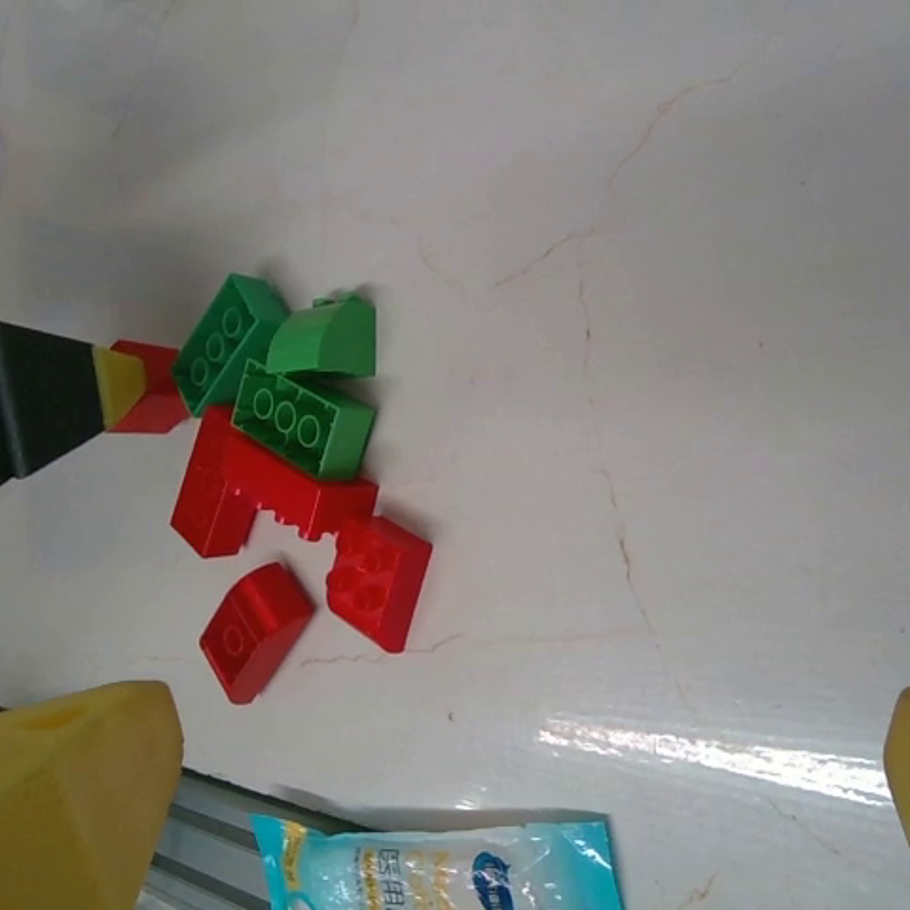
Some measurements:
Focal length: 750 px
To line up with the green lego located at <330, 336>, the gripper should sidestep left.
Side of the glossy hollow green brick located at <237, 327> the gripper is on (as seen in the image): right
